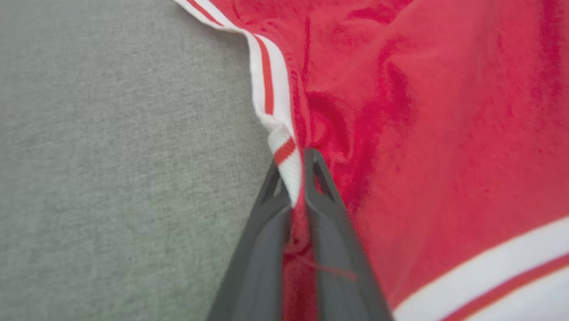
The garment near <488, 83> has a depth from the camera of 0.119 m.
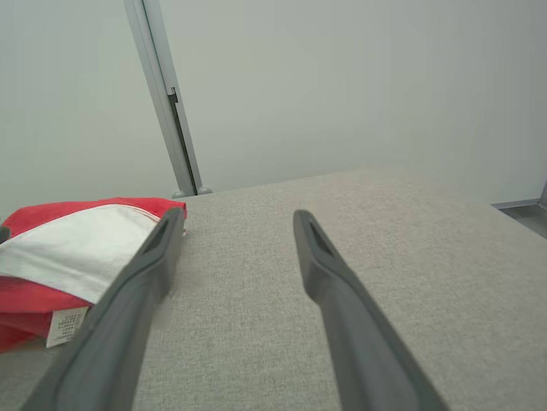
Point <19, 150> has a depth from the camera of 0.618 m.
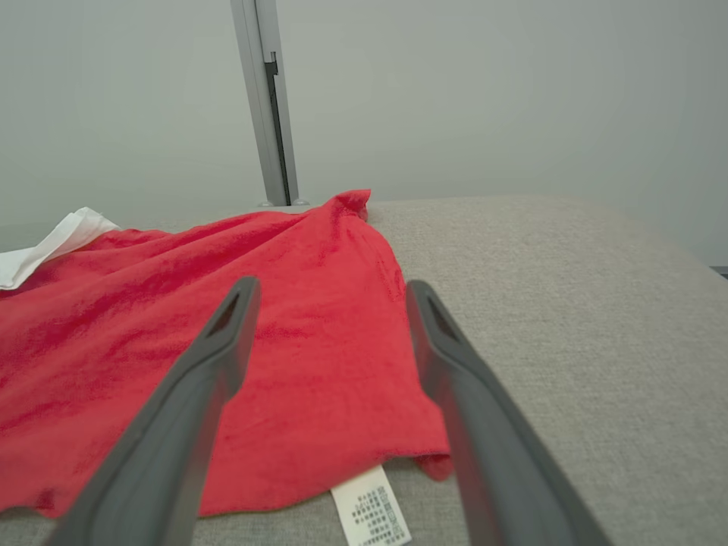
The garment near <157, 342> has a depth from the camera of 0.223 m.
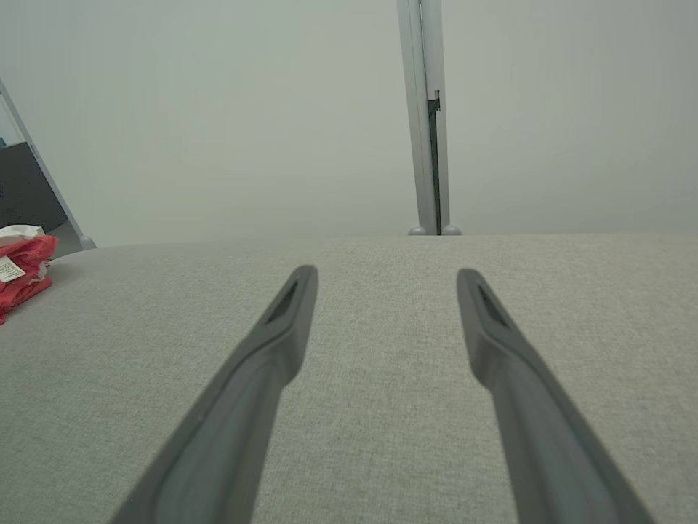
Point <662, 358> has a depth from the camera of 0.206 m.
